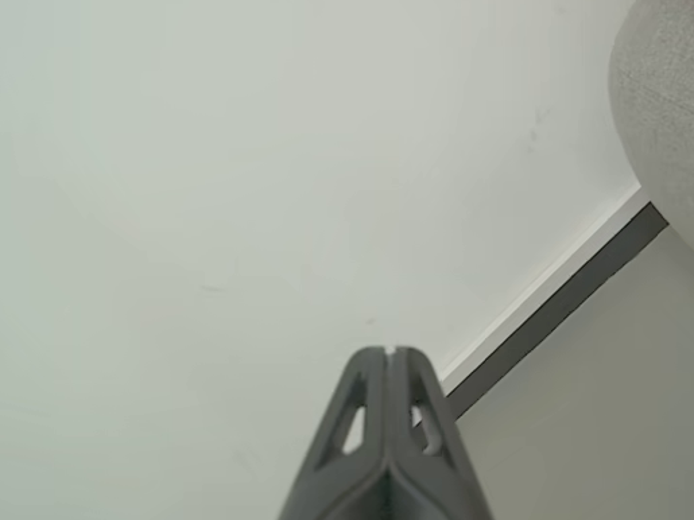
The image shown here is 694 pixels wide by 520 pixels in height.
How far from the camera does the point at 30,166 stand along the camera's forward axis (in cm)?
70.3

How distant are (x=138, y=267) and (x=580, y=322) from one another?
52.9 cm

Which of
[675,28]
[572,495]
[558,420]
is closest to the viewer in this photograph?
[675,28]

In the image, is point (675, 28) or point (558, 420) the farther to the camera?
point (558, 420)

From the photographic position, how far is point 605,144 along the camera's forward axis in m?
0.720

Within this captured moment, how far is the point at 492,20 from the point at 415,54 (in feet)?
0.265

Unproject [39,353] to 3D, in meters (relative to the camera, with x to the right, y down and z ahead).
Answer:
(-0.366, 0.112, 0.806)

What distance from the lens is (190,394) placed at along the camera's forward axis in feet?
2.778

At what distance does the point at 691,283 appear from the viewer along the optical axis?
685 mm

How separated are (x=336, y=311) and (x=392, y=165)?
0.193 meters

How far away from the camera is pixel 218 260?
2.499 ft

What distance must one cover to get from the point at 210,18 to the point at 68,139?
0.190 metres

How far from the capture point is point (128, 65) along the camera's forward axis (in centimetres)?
66.2

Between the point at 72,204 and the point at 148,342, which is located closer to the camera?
the point at 72,204

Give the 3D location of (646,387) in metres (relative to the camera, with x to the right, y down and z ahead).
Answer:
(0.313, 0.132, 0.660)

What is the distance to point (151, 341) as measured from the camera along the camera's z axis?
0.807 metres

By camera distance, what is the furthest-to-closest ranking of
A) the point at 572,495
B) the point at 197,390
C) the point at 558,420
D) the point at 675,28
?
the point at 197,390 → the point at 558,420 → the point at 572,495 → the point at 675,28

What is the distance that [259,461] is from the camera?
0.907 meters

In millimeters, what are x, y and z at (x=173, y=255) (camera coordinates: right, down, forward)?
(-193, -5, 755)

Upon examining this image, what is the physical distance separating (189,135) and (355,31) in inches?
7.68

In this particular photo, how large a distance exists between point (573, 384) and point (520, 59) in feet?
1.202

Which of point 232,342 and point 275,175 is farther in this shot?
point 232,342

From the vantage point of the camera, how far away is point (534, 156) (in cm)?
72.3
